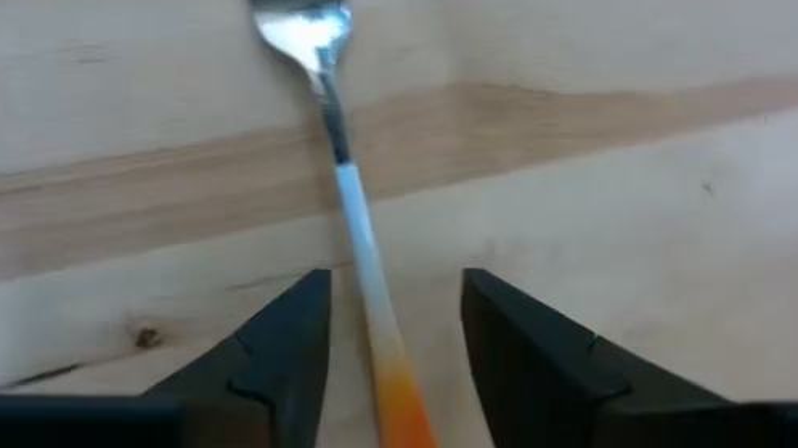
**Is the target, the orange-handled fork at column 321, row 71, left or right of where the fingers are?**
left

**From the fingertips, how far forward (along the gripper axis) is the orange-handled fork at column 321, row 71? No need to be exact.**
about 19 mm

